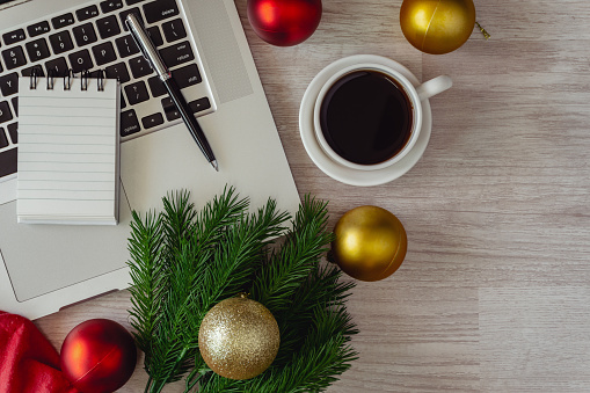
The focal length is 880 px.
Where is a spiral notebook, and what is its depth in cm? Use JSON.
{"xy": [68, 151], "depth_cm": 68.9}
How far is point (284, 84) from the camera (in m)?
0.715
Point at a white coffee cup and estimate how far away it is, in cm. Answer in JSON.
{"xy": [408, 93], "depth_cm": 67.8}
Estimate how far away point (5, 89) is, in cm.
69.1
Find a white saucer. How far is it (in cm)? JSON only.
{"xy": [340, 168], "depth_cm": 69.3}
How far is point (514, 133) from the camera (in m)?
0.721
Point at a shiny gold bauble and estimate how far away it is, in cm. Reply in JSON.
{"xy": [239, 339], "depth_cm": 59.0}
